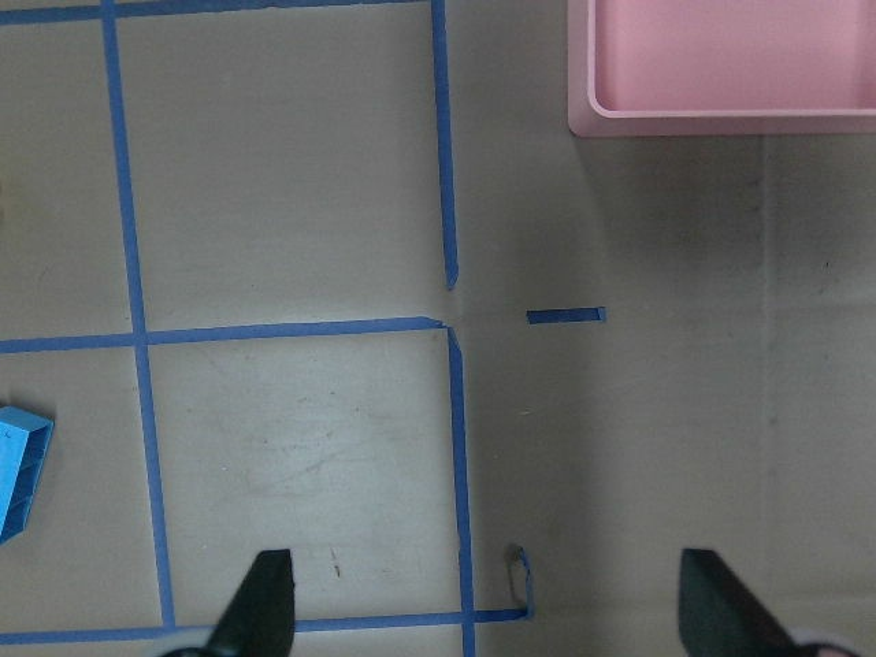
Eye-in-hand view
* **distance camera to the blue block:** 463 mm.
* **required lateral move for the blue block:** Left.
